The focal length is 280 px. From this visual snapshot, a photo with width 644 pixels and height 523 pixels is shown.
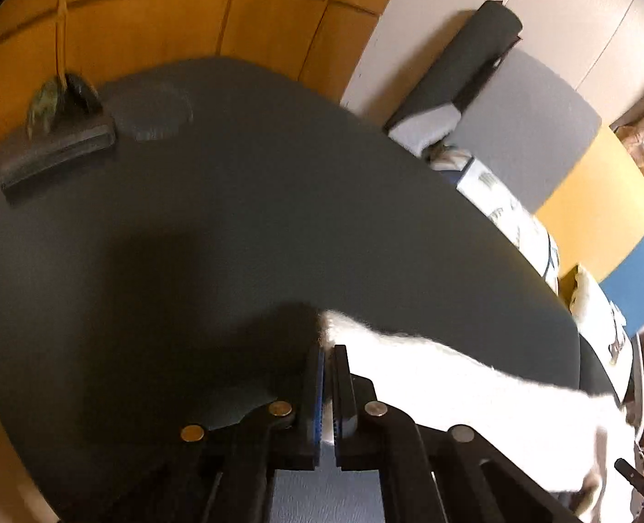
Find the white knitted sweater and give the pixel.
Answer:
(470, 391)

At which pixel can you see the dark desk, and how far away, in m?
(240, 231), 0.226 m

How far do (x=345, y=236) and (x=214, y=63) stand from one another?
0.420 m

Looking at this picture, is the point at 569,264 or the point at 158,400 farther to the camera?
the point at 569,264

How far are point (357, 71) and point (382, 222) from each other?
3.884 feet

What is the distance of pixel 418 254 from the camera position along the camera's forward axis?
0.910ft

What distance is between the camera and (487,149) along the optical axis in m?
0.737

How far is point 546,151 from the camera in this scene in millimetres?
620

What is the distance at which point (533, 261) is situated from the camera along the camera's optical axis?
544mm

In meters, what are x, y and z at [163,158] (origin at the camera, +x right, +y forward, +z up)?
(-0.160, 0.238, 0.105)

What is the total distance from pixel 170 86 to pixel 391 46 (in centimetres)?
106.8

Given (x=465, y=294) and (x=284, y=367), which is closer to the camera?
(x=284, y=367)

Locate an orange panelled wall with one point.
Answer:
(172, 11)

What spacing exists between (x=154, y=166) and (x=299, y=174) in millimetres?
151

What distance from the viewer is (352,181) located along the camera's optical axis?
0.304 m

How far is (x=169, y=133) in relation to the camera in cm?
25.9

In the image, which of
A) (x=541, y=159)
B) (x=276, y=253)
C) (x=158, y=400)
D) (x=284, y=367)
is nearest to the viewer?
(x=158, y=400)

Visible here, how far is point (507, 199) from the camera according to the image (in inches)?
24.41

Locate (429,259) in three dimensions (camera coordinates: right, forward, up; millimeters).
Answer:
(112, 279, 3)

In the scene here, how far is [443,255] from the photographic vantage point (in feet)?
0.950
